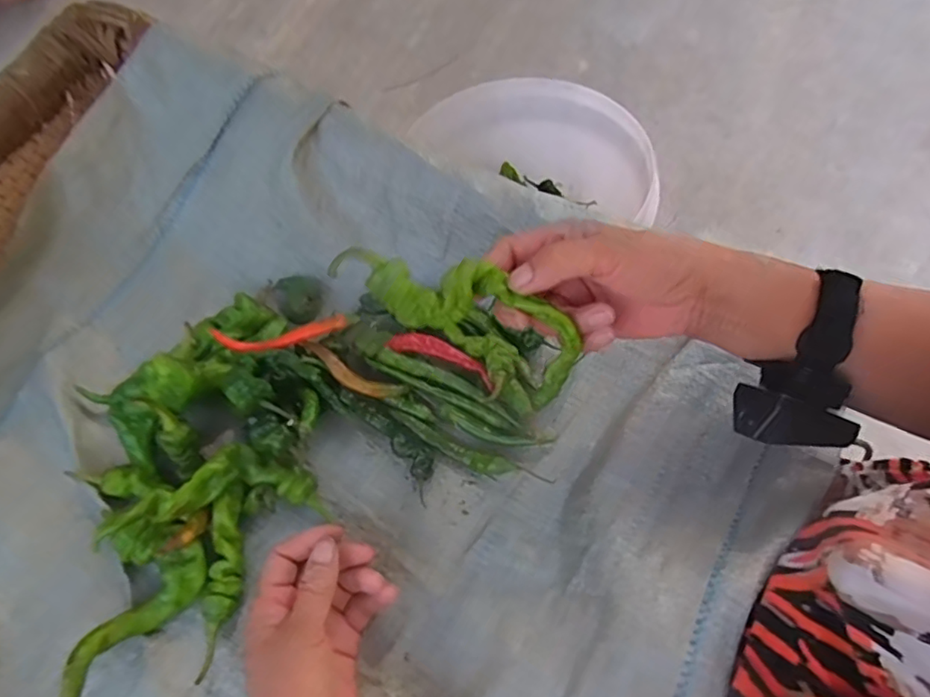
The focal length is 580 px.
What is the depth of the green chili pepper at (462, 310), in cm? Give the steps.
Opposite edges: (348, 248), (552, 399)
Actual size ≈ 14.4 cm
Apparent size = sqrt((552 - 348)^2 + (399 - 248)^2) = 254 px
Depth = focal length * actual size / apparent size = 580 * 14.4 / 254 = 32.9 cm
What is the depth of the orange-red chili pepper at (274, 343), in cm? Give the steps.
Opposite edges: (214, 338), (350, 322)
Actual size ≈ 10.3 cm
Apparent size = sqrt((350 - 214)^2 + (338 - 322)^2) = 137 px
Depth = focal length * actual size / apparent size = 580 * 10.3 / 137 = 43.6 cm
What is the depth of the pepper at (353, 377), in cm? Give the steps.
Opposite edges: (303, 344), (400, 394)
Actual size ≈ 8.3 cm
Apparent size = sqrt((400 - 303)^2 + (394 - 344)^2) = 109 px
Depth = focal length * actual size / apparent size = 580 * 8.3 / 109 = 44.2 cm
